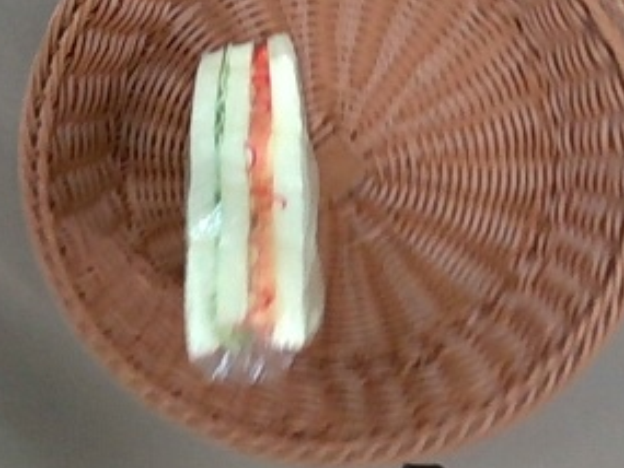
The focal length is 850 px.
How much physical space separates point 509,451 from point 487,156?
0.575 feet

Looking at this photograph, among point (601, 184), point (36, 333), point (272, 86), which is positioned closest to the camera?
point (272, 86)

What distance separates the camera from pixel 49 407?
0.489m

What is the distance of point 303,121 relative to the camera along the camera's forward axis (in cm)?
37.0

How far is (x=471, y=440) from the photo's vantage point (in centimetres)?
42.5

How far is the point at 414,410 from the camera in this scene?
438mm

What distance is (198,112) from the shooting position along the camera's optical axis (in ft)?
1.256

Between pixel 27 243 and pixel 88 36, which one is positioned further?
pixel 27 243

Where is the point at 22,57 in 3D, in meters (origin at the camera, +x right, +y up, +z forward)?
(-0.150, 0.091, 0.424)

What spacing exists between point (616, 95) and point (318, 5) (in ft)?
0.454

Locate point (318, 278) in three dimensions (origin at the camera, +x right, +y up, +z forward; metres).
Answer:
(0.002, -0.019, 0.374)

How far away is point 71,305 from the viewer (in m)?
0.409

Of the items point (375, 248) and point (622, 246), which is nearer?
point (622, 246)

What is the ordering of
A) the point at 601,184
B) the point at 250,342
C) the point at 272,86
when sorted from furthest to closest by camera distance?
the point at 601,184
the point at 272,86
the point at 250,342

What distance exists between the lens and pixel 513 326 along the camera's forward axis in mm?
435

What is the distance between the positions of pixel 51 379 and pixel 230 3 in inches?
9.44

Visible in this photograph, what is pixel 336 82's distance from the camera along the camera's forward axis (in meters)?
0.409

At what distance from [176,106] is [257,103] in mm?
66

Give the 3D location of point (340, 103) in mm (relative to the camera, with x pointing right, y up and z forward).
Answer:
(13, 63, 412)

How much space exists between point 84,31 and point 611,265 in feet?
0.859

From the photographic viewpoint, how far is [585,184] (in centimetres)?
41.4

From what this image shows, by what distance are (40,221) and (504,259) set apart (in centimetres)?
23.1

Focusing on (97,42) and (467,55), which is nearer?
(97,42)
